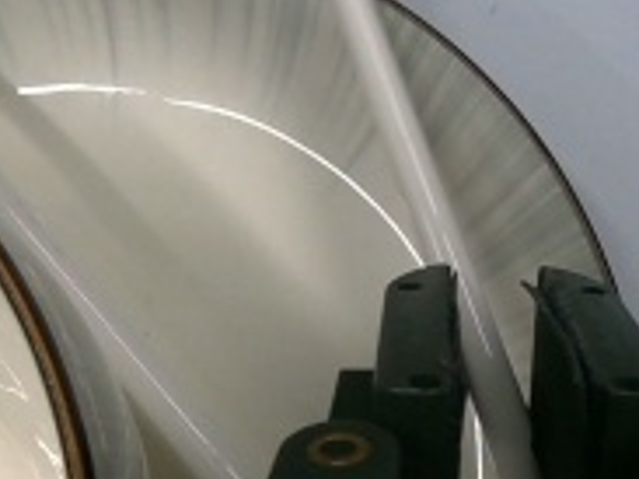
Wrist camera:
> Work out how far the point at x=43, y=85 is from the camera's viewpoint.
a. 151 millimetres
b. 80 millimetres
a.
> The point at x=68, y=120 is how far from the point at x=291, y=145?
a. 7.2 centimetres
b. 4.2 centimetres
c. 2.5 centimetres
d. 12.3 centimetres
b.
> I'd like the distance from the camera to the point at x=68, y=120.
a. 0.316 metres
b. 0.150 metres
b.
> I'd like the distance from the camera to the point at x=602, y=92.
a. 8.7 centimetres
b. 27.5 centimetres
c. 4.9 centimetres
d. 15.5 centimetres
d.
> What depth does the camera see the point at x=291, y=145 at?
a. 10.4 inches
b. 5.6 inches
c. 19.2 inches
b.
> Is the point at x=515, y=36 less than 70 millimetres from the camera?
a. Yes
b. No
b.
